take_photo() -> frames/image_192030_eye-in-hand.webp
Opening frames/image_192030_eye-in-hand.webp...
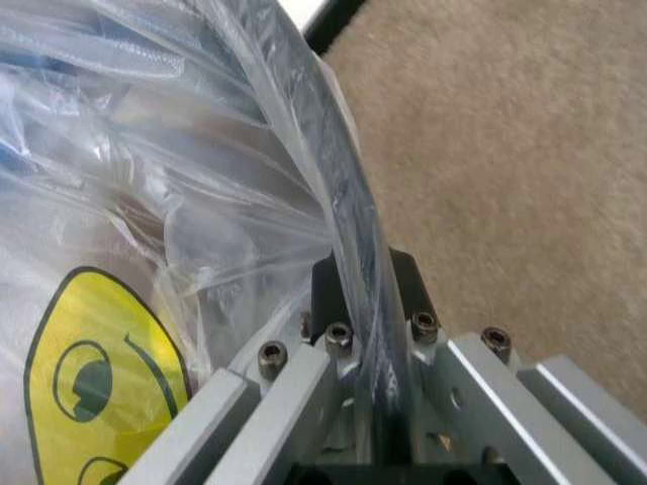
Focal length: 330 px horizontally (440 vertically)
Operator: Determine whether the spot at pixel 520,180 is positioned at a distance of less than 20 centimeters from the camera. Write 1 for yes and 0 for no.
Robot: 0
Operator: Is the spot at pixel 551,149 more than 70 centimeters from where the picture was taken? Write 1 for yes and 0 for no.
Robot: 0
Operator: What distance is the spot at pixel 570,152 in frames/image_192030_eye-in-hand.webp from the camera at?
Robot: Its depth is about 33.8 centimeters.
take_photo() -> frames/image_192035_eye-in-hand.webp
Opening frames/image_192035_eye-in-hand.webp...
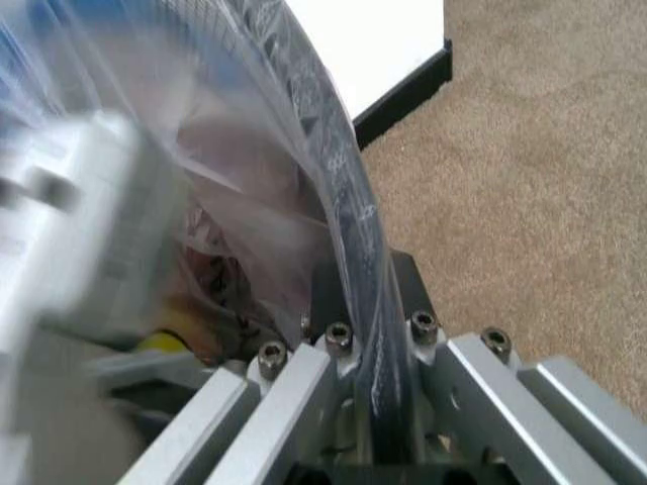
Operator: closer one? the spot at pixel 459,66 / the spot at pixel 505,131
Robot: The spot at pixel 505,131 is the nearer one.
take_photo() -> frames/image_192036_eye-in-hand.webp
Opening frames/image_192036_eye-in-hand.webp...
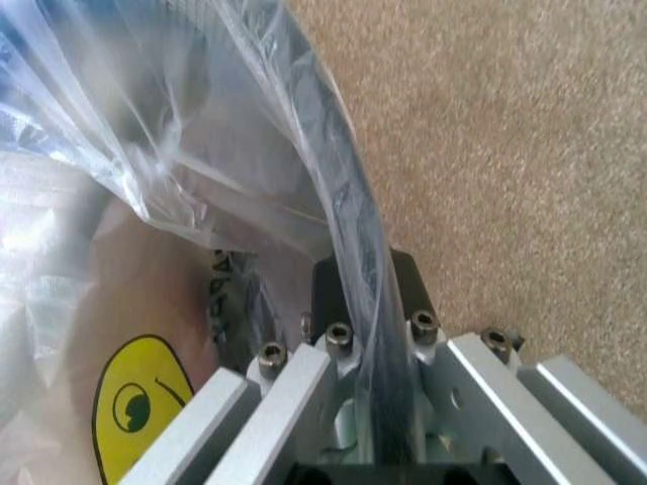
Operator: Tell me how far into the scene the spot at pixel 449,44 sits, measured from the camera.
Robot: 28.1 centimeters.
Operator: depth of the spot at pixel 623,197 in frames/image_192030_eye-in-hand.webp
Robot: 30.9 centimeters, roughly.
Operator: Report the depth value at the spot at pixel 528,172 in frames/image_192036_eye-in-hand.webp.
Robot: It's about 25.6 centimeters away.
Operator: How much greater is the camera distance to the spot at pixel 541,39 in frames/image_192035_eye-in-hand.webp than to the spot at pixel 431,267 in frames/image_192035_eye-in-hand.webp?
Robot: by 8.3 centimeters
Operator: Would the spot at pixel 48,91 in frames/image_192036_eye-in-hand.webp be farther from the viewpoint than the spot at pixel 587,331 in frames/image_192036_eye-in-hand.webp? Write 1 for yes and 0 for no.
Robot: 0
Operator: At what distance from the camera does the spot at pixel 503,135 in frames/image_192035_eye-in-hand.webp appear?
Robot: 47.9 centimeters or so.
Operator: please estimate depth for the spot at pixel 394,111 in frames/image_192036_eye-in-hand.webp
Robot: The camera is 30.4 centimeters from the spot at pixel 394,111 in frames/image_192036_eye-in-hand.webp.
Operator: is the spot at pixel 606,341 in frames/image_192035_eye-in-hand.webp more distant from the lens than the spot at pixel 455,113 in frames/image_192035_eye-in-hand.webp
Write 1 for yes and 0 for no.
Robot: 0
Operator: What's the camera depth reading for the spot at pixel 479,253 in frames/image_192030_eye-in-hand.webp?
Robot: Roughly 36.4 centimeters from the viewpoint.
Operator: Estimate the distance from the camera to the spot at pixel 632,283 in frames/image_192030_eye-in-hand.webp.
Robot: Its depth is about 29.3 centimeters.
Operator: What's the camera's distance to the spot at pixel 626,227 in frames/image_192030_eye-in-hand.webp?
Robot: Close to 30.3 centimeters.
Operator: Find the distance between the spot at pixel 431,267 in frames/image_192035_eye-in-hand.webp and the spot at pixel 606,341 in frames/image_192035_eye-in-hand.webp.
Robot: Around 18.8 centimeters.
